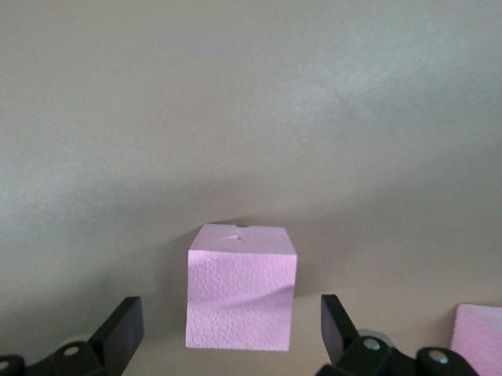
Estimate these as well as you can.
sideways offset of the pink block at x=241, y=268 from fingertips:
Right: 0.4 cm
Own-frame vertical fingertip shift toward the pink block at x=241, y=268:
Up
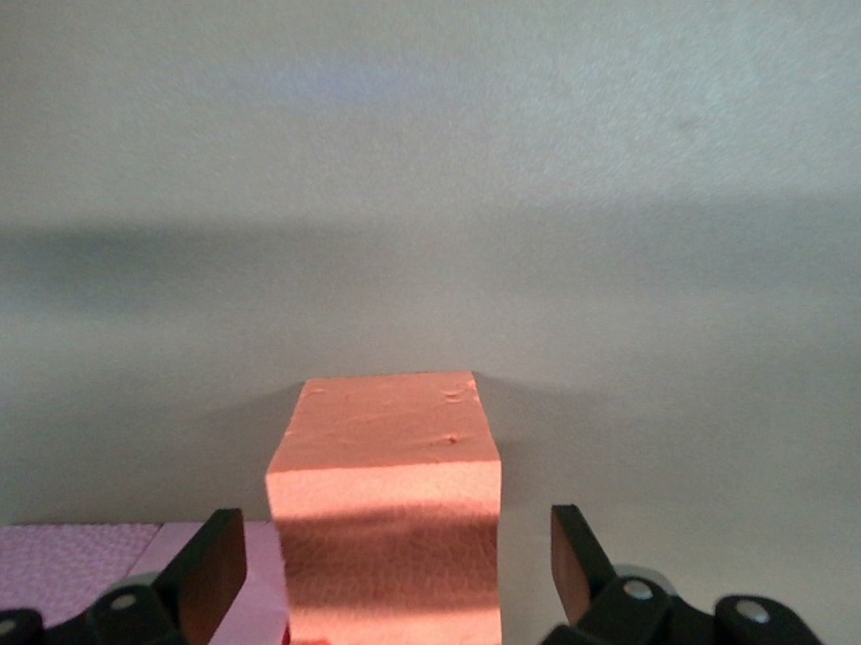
sideways offset of the orange block at x=384, y=483 from fingertips:
Left: 0.2 cm
Own-frame vertical fingertip shift toward the orange block at x=384, y=483:
Up
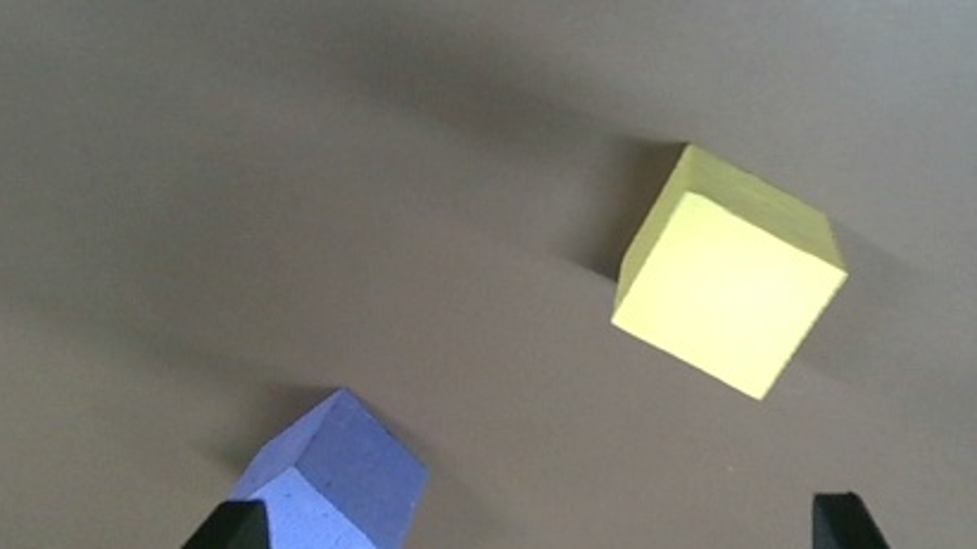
sideways offset of the purple block at x=338, y=483 from fingertips:
Left: 9.8 cm
